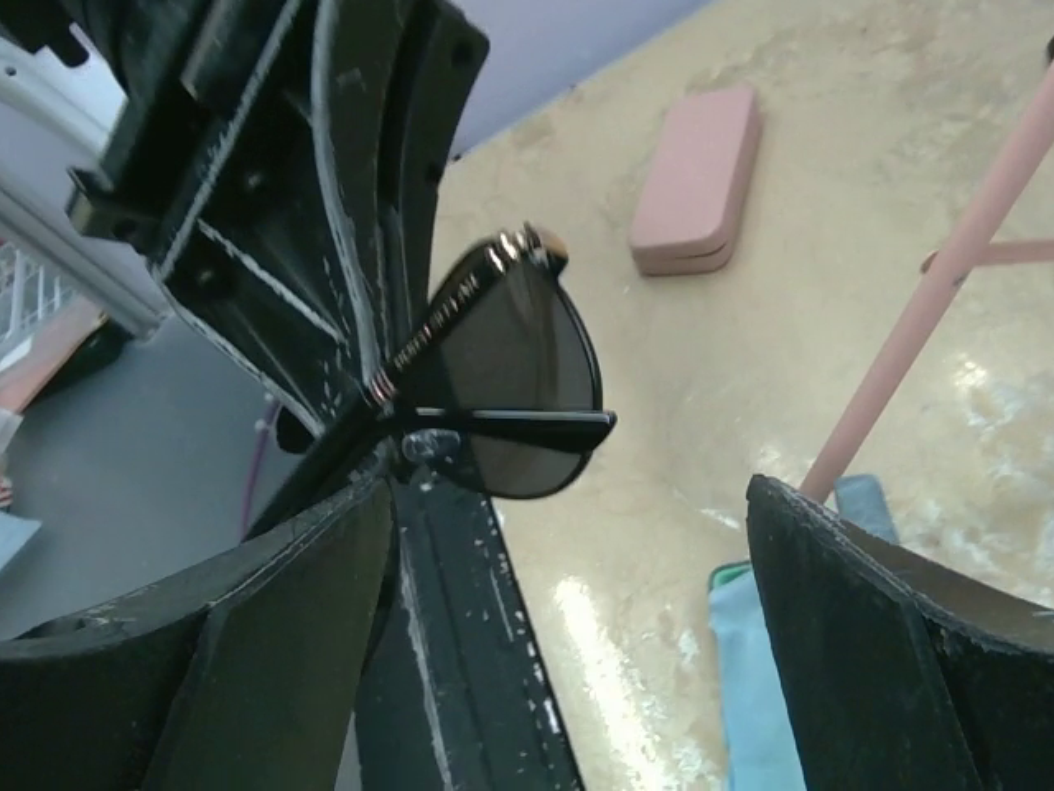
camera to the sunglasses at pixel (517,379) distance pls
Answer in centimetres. 12.9 centimetres
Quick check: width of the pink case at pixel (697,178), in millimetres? 76 millimetres
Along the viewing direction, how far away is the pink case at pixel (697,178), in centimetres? 49.7 centimetres
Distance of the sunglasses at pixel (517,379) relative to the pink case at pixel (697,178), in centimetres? 41.1 centimetres
